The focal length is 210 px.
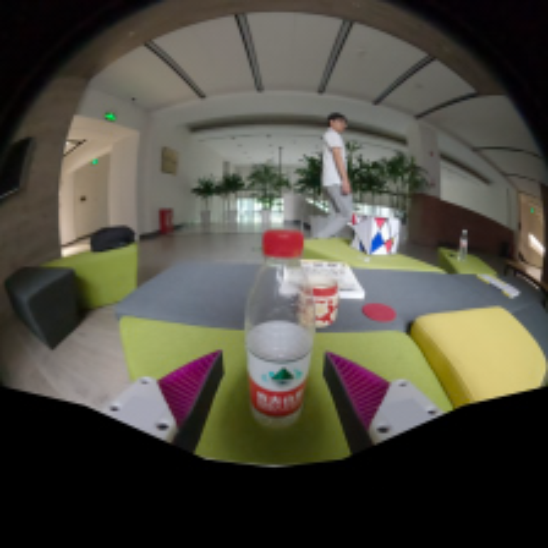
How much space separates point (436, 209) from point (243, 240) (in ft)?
14.454

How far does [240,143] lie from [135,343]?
25.586ft

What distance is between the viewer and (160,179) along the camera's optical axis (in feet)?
14.045

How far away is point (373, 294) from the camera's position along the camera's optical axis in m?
0.596

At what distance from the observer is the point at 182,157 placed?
16.499ft

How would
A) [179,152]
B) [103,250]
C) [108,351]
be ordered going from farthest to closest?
[179,152] → [103,250] → [108,351]

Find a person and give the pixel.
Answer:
(336, 160)

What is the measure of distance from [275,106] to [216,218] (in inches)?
190.48

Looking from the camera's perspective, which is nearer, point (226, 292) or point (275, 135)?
point (226, 292)

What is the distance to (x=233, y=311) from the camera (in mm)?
498

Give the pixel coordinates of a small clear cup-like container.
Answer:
[321, 299]

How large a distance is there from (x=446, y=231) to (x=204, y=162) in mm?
7778

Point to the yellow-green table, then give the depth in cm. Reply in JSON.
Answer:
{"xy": [392, 343], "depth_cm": 36.5}

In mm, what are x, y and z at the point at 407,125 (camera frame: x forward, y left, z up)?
(3421, -3239, 3592)

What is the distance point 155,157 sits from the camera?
382.6cm

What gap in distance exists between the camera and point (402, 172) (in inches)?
132.29

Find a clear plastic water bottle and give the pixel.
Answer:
(282, 338)

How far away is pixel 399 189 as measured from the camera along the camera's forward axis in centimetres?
389.3

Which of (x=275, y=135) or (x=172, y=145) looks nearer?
(x=172, y=145)

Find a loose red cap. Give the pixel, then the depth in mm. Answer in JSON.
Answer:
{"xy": [377, 311], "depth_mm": 487}

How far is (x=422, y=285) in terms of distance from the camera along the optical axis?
672mm

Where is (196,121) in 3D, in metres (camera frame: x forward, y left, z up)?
(4.464, 2.132, 4.188)

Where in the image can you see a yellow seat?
(485,355)
